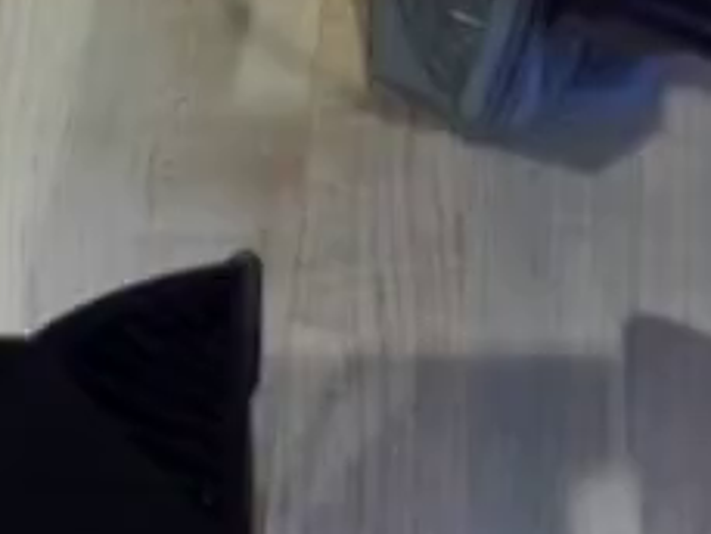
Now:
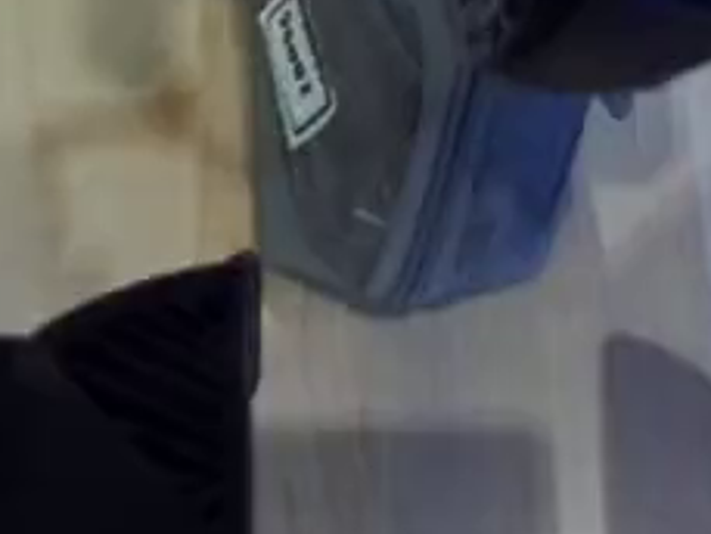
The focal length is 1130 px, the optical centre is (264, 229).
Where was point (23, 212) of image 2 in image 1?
[152, 5]
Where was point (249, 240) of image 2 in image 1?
[365, 52]
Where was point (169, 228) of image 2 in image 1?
[289, 33]
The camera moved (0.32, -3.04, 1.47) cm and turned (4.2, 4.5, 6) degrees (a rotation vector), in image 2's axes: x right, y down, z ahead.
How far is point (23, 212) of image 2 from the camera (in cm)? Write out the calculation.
Match in image 1: (152, 5)
Lens distortion: small
Without the rotation = (152, 5) rotated by (-4.2, -4.5, -6) degrees = (45, 105)
Shift in y = 105 - 212 = -107 px
Pixels from centre = 105 - 229 = -124 px
Depth = (focal length × move down - pixels from centre × move ahead) / shift = (1130 × (-3.04) - (-124) × 1.47) / (-107) = (-3435.2 - (-182.28)) / (-107) = -3252.92 / (-107) = 30.4 cm
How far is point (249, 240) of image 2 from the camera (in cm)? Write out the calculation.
Match in image 1: (365, 52)
Lens distortion: small
Without the rotation = (365, 52) rotated by (-4.2, -4.5, -6) degrees = (261, 132)
Shift in y = 132 - 240 = -108 px
Pixels from centre = 132 - 229 = -97 px
Depth = (focal length × move down - pixels from centre × move ahead) / shift = (1130 × (-3.04) - (-97) × 1.47) / (-108) = (-3435.2 - (-142.59)) / (-108) = -3292.61 / (-108) = 30.5 cm
